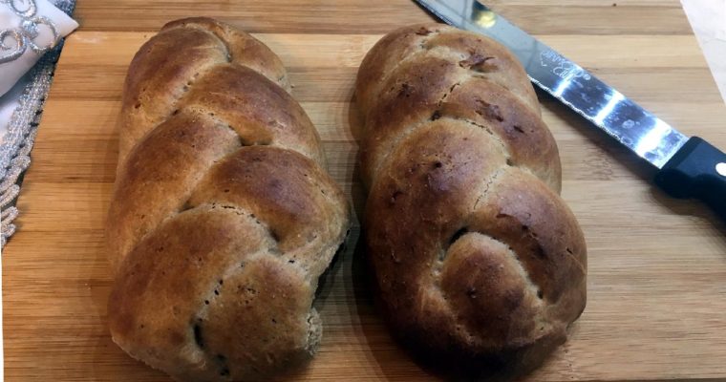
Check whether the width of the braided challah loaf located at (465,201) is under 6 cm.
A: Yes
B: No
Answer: B: No
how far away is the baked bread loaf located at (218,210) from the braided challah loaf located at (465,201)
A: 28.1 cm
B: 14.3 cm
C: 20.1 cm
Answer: B: 14.3 cm
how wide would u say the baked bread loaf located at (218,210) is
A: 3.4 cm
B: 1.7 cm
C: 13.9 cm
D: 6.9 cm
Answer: C: 13.9 cm
